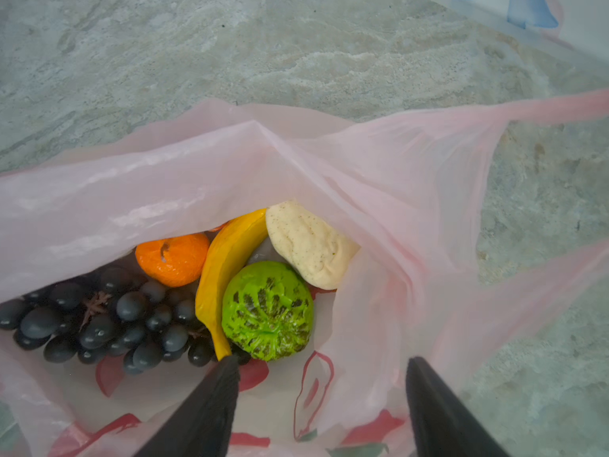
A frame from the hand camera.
**The location of the orange at (172, 259): how do I move the green fruit at (267, 322) there, using the camera's left/right, up/down and forward/back? Report lengths in inches. Positive means right and up and forward.**
(-3.2, 1.5, 1.1)

**With the gripper camera view in mind, would the green fruit at (267, 322) be narrower than 2 inches?**
Nope.

